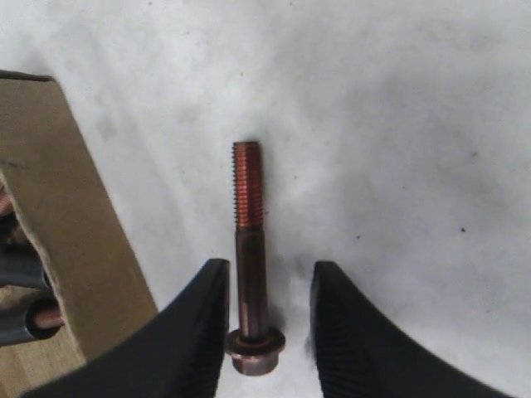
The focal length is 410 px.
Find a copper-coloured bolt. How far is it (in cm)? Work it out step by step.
Location: (249, 249)
Opposite edges: (255, 375), (261, 147)
Size in the image = √((261 - 255)² + (375 - 147)²) = 228 px
Real size ≈ 7.2 cm
Depth = focal length · real size / size in the image = 410 · 7.2 / 228 = 12.9 cm
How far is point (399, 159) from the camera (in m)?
0.113
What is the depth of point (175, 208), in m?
0.152
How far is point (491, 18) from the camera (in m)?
0.099
